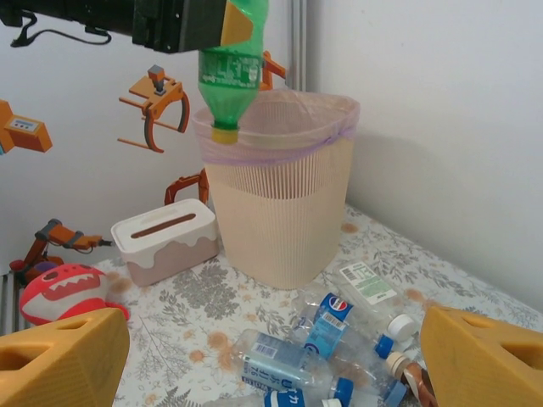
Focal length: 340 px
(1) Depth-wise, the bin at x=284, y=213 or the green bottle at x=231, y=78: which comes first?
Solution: the green bottle
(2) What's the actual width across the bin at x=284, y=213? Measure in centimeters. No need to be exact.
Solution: roughly 25 cm
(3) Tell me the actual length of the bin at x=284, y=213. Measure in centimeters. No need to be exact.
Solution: roughly 37 cm
